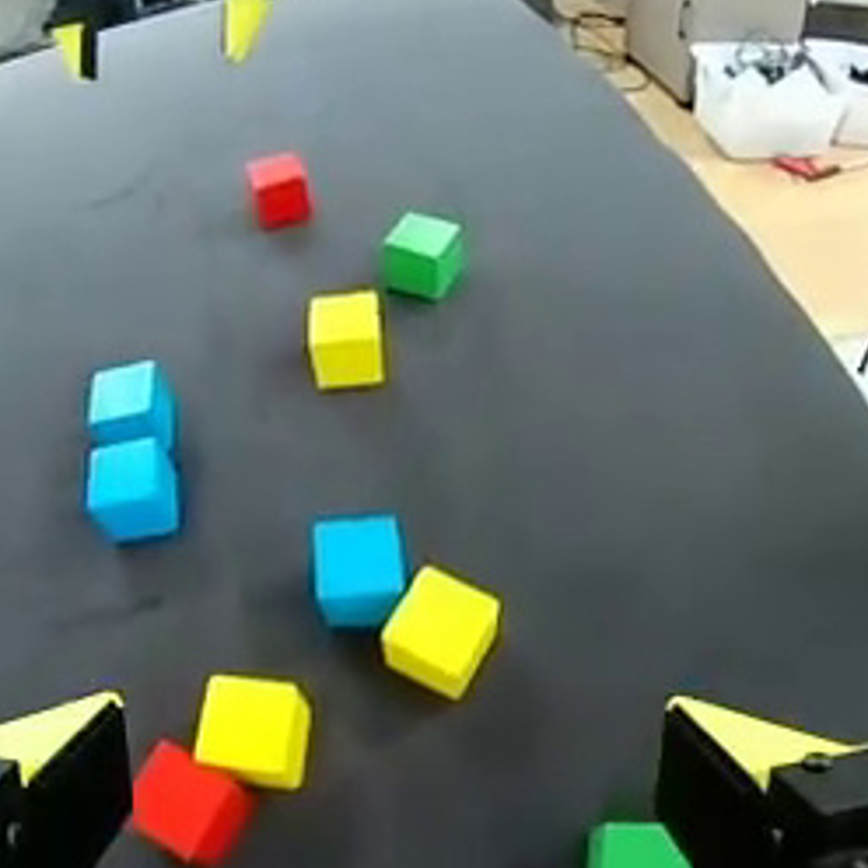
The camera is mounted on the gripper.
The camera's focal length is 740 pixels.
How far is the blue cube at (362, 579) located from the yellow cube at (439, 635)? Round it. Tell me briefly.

I get 0.03 m.

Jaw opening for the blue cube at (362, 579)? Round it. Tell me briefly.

Around 0.03 m across.

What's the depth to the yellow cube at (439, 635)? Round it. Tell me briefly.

It's roughly 0.24 m from the lens.

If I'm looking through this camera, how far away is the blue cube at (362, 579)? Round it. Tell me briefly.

The camera is 0.25 m from the blue cube at (362, 579).

